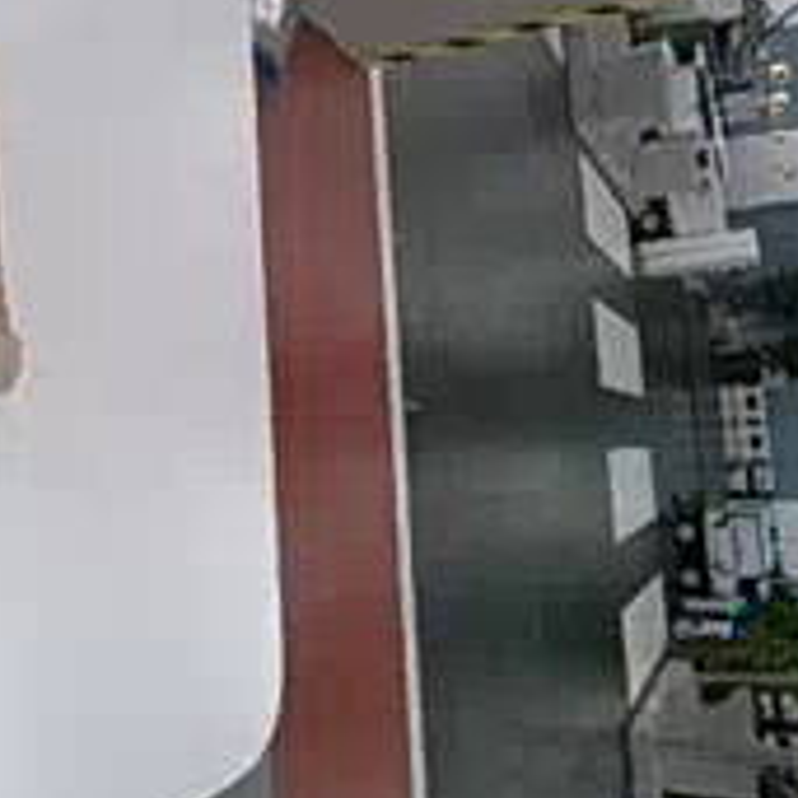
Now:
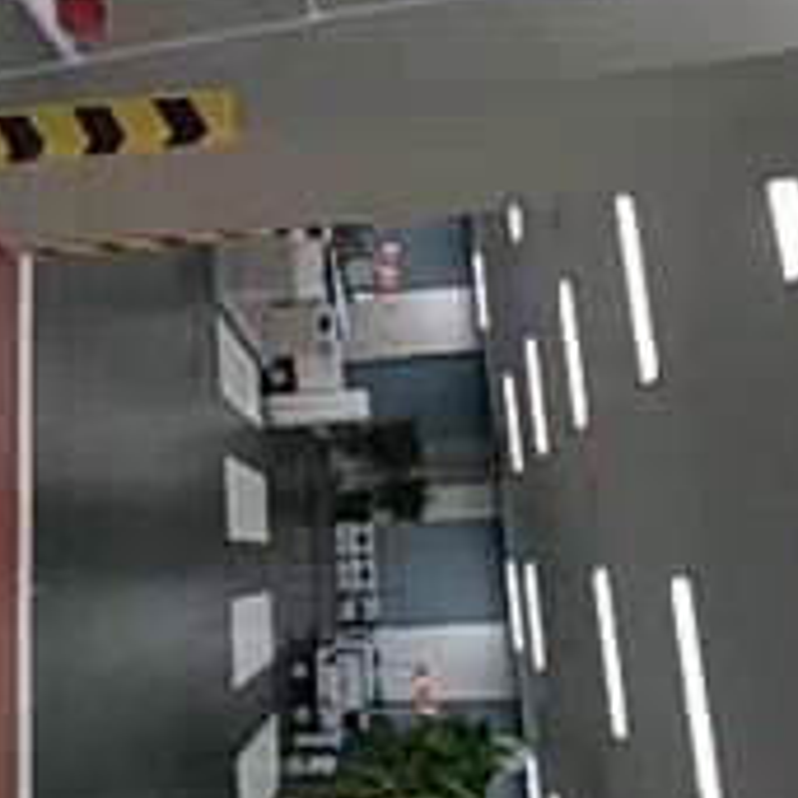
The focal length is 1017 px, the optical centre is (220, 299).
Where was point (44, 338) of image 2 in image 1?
[398, 158]
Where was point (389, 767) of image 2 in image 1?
[795, 638]
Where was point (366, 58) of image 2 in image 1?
out of view
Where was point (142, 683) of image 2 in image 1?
[518, 518]
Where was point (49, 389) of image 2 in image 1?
[406, 211]
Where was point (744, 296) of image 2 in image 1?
out of view
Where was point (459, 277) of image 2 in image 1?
out of view
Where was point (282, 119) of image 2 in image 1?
out of view
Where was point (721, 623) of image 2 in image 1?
out of view
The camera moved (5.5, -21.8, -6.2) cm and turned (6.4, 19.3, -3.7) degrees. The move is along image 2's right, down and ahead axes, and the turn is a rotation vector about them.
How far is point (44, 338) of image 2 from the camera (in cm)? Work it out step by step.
Same point in image 1: (398, 158)
Lens distortion: small
Without the rotation = (398, 158) rotated by (-6.4, -19.3, 3.7) degrees = (57, 274)
Parallax in y = 274 − 338 = -64 px
Pixels from centre = 274 − 299 = -25 px
Depth = (focal length × move down − pixels from centre × move ahead) / parallax = (1017 × (-21.8) − (-25) × (-6.2)) / (-64) = (-22170.6 − 155) / (-64) = -22325.6 / (-64) = 348.8 cm
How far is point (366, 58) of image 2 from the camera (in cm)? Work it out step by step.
Same point in image 1: out of view, so can't triangulate
Depth by eye ≈ 218.6 cm
